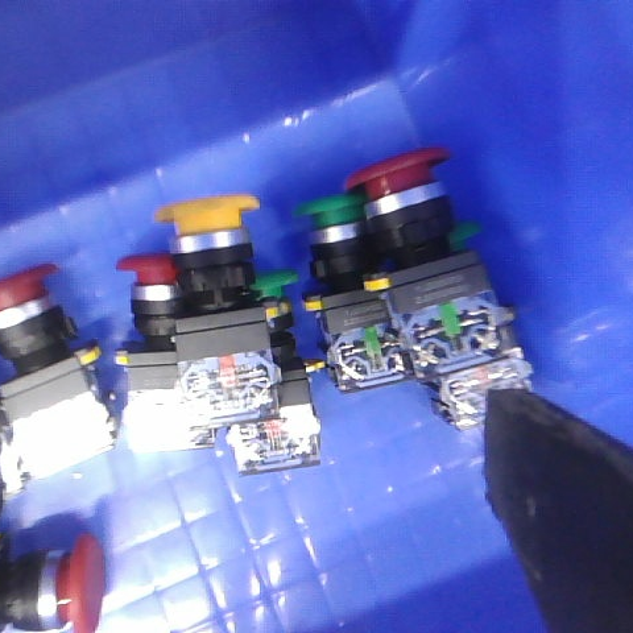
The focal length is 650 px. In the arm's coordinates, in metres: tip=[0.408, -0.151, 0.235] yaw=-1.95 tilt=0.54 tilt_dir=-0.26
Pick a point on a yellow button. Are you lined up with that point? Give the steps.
Yellow button: at (206, 210)
Going straight down, the gripper lands at: (250, 440)
Error right in the picture ≈ -0.016 m
Error up in the picture ≈ 0.075 m
Picture right, in the arm's axes = (cos(yaw), sin(yaw)) = (cos(-1.95), sin(-1.95)) = (-0.370, -0.929)
Picture up, in the arm's axes = (-sin(yaw), cos(yaw)) = (0.929, -0.370)
Move = error right × picture right + error up × picture up = -0.016 × (-0.370, -0.929) + 0.075 × (0.929, -0.370) = (0.076, -0.013) m
New position = tip + move = (0.408, -0.151) + (0.076, -0.013) = (0.484, -0.164) m
Distance to move = √(0.076² + (-0.013)²) = 0.077 m
Lined up (within 0.02 m)? 0.077 ≥ 0.02, so no
